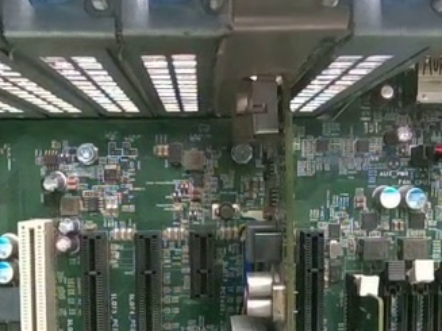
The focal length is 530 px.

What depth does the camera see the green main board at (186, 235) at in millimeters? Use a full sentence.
The distance between the lens and the green main board at (186, 235) is 202 mm.
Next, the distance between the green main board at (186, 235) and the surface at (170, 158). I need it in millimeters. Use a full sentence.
Measured in 3D, the distance from the green main board at (186, 235) to the surface at (170, 158) is 30 mm.
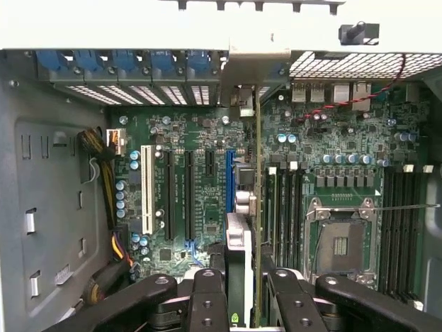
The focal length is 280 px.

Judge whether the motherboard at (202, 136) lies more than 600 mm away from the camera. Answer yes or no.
No.
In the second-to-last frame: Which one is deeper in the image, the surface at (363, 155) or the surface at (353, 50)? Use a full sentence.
Of the two, the surface at (353, 50) and the surface at (363, 155), the farther is the surface at (363, 155).
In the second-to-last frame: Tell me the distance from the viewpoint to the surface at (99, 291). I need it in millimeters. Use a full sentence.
The z-distance from the camera to the surface at (99, 291) is 197 mm.
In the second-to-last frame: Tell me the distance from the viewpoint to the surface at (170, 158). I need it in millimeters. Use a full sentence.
In camera coordinates, the surface at (170, 158) has a depth of 202 mm.
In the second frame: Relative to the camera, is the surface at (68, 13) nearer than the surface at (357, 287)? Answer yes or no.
No.
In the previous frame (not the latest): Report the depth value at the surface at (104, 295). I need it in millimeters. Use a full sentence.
The surface at (104, 295) is at a depth of 198 mm.
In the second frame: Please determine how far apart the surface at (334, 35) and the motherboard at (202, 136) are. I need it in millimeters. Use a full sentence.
Between the surface at (334, 35) and the motherboard at (202, 136), the distance is 168 mm.
